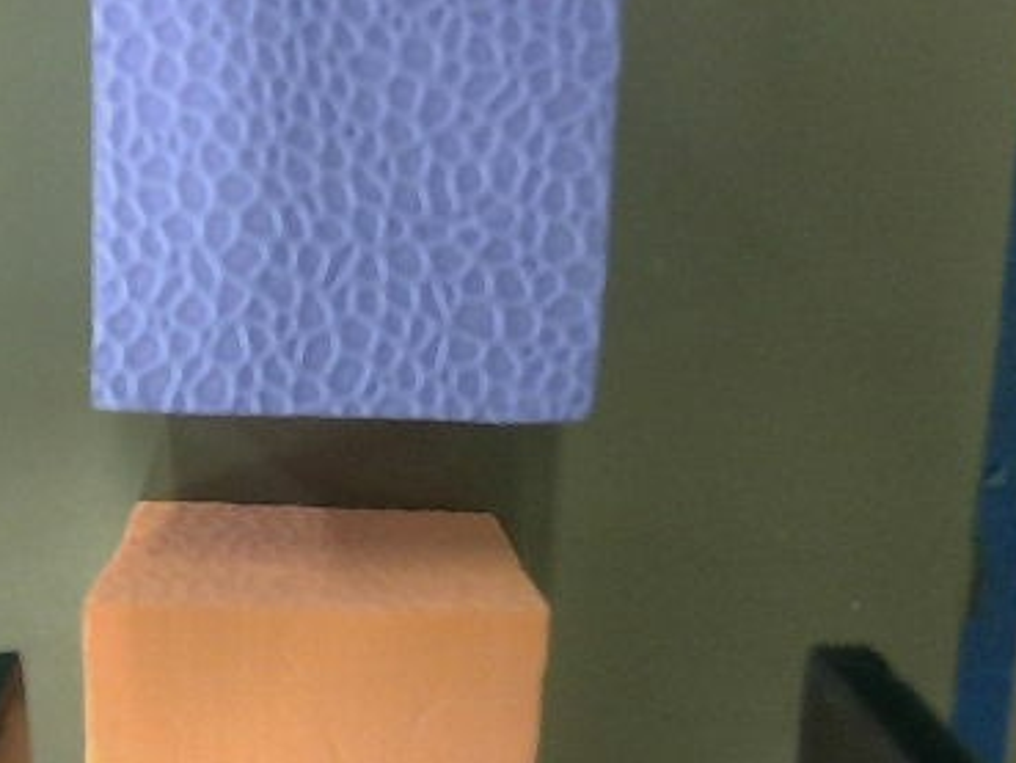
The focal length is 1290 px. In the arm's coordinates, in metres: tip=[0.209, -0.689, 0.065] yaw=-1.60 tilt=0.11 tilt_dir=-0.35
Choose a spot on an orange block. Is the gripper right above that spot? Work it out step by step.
Orange block: at (312, 684)
Where the gripper would land: (411, 672)
Offset right in the picture ~ -0.012 m
Offset up in the picture ~ -0.001 m
Picture right, in the arm's axes = (cos(yaw), sin(yaw)) = (cos(-1.60), sin(-1.60)) = (-0.029, -1.000)
Picture up, in the arm's axes = (-sin(yaw), cos(yaw)) = (1.000, -0.029)
Move = offset right * picture right + offset up * picture up = -0.012 * (-0.029, -1.000) + (-0.001) * (1.000, -0.029) = (-0.001, 0.012) m
Goal = tip + move = (0.209, -0.689) + (-0.001, 0.012) = (0.208, -0.677) m
Distance to move = sqrt((-0.001)**2 + 0.012**2) = 0.012 m
Lined up (within 0.02 m)? 0.012 < 0.02, so yes
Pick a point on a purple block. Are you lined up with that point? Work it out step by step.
Purple block: at (356, 95)
Where the gripper would land: (411, 672)
Offset right in the picture ~ -0.006 m
Offset up in the picture ~ 0.070 m
Picture right, in the arm's axes = (cos(yaw), sin(yaw)) = (cos(-1.60), sin(-1.60)) = (-0.029, -1.000)
Picture up, in the arm's axes = (-sin(yaw), cos(yaw)) = (1.000, -0.029)
Move = offset right * picture right + offset up * picture up = -0.006 * (-0.029, -1.000) + 0.070 * (1.000, -0.029) = (0.070, 0.004) m
Goal = tip + move = (0.209, -0.689) + (0.070, 0.004) = (0.279, -0.685) m
Distance to move = sqrt(0.070**2 + 0.004**2) = 0.070 m
Lined up (within 0.02 m)? 0.070 >= 0.02, so no
